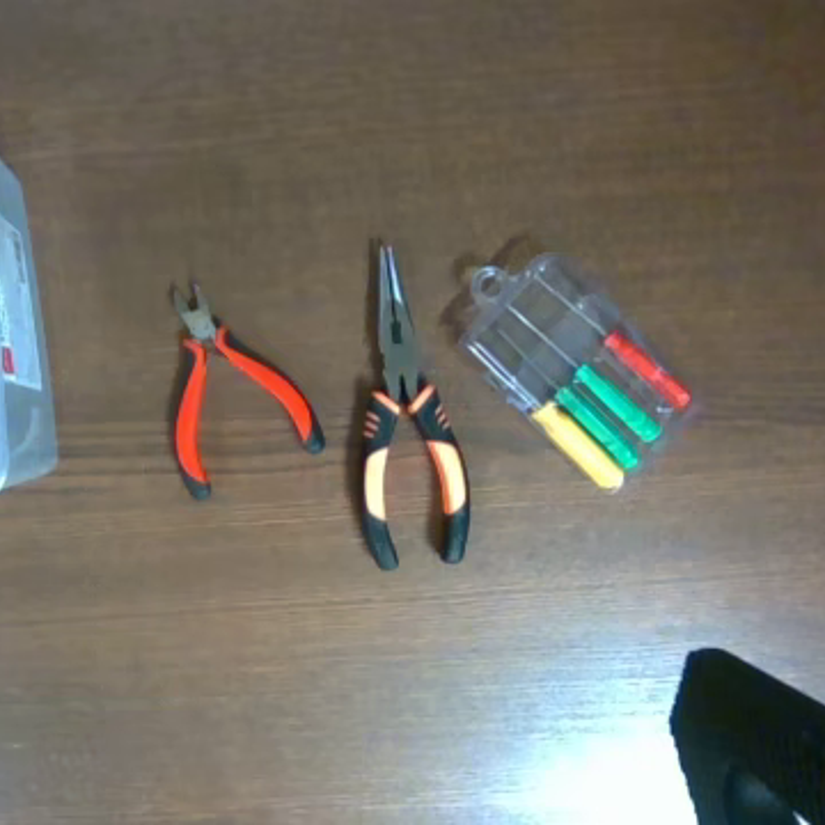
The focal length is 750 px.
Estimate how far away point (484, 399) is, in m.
0.399
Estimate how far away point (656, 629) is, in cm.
39.5
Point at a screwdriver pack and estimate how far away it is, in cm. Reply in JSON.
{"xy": [583, 376], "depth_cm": 39.0}
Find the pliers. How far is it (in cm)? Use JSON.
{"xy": [211, 335], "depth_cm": 39.2}
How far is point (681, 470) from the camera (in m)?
0.398
